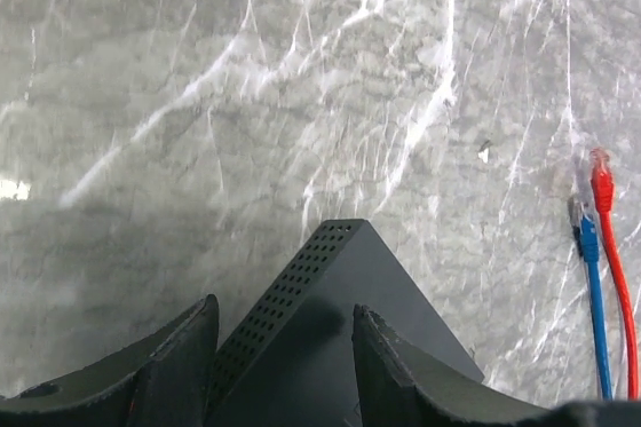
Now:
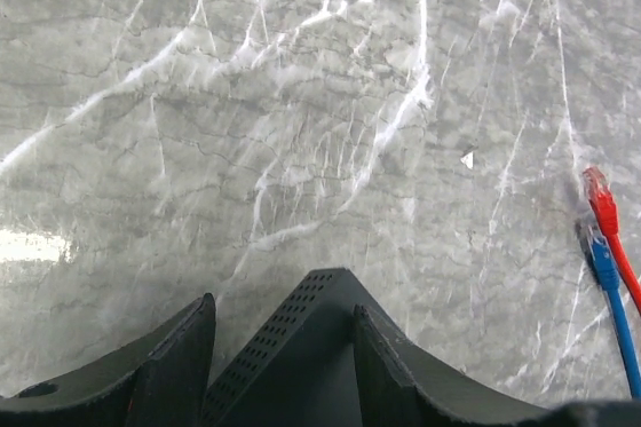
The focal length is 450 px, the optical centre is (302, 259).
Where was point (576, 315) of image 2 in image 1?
[563, 291]
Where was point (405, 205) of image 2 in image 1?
[430, 202]
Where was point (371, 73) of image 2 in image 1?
[404, 73]
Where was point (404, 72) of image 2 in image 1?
[433, 70]
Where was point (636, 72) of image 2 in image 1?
[630, 56]
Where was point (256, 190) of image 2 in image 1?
[304, 198]
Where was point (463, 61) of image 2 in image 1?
[483, 55]
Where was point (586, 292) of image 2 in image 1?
[573, 270]
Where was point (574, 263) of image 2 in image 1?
[565, 245]
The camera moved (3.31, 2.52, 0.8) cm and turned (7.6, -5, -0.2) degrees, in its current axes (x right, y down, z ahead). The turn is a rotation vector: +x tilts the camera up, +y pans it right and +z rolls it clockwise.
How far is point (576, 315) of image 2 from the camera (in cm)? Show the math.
Match in image 1: (563, 291)
Lens distortion: small
Corrected for the turn = (563, 291) rotated by (-7.6, 5, 0.2) degrees = (624, 357)
Parallax in x = 624 − 576 = 48 px
Pixels from centre = 624 − 302 = 322 px
Depth = (focal length × move right − pixels from centre × move ahead) / parallax = (450 × 3.31 − 322 × 0.8) / 48 = (1489.5 − 257.6) / 48 = 1231.9 / 48 = 25.7 cm
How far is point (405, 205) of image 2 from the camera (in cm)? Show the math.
Match in image 1: (430, 202)
Lens distortion: small
Corrected for the turn = (430, 202) rotated by (-7.6, 5, 0.2) degrees = (473, 262)
Parallax in x = 473 − 405 = 68 px
Pixels from centre = 473 − 302 = 171 px
Depth = (focal length × move right − pixels from centre × move ahead) / parallax = (450 × 3.31 − 171 × 0.8) / 68 = (1489.5 − 136.8) / 68 = 1352.7 / 68 = 19.9 cm
